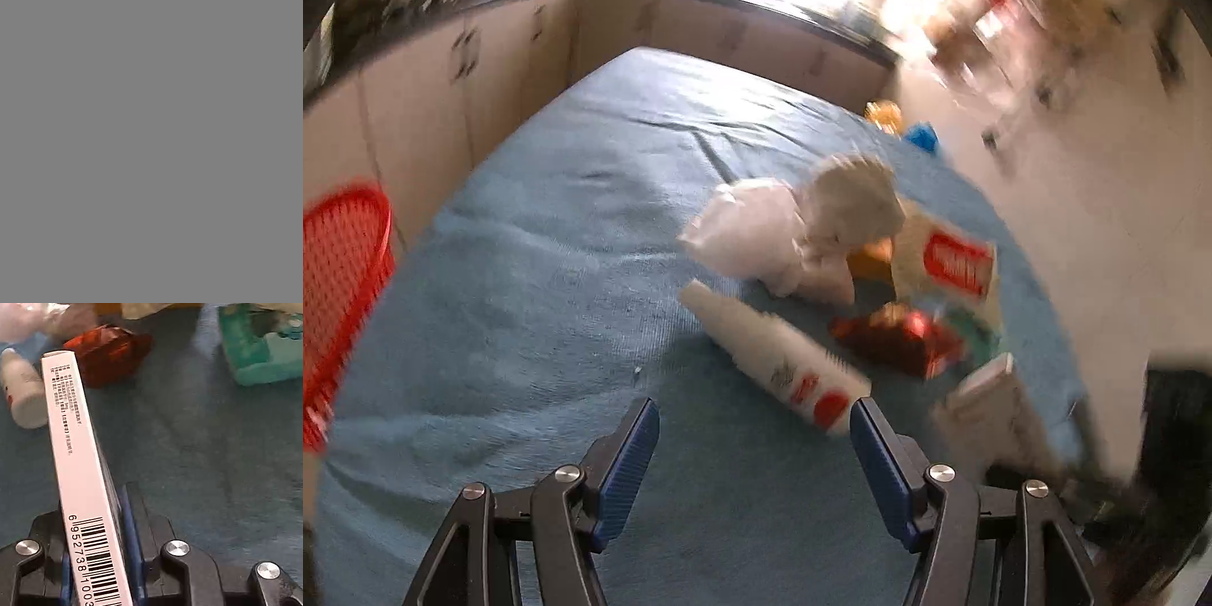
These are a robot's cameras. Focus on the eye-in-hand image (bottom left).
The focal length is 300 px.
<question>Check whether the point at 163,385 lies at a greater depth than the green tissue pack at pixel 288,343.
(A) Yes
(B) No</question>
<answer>(A)</answer>
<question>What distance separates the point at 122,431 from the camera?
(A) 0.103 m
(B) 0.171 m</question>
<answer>(B)</answer>
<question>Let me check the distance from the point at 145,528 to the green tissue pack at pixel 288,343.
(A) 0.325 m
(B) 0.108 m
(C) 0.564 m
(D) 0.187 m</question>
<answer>(B)</answer>
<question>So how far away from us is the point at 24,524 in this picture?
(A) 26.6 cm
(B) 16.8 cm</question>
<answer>(B)</answer>
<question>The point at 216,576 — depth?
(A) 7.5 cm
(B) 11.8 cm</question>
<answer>(A)</answer>
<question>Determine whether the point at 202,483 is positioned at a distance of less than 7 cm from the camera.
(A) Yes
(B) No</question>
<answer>(B)</answer>
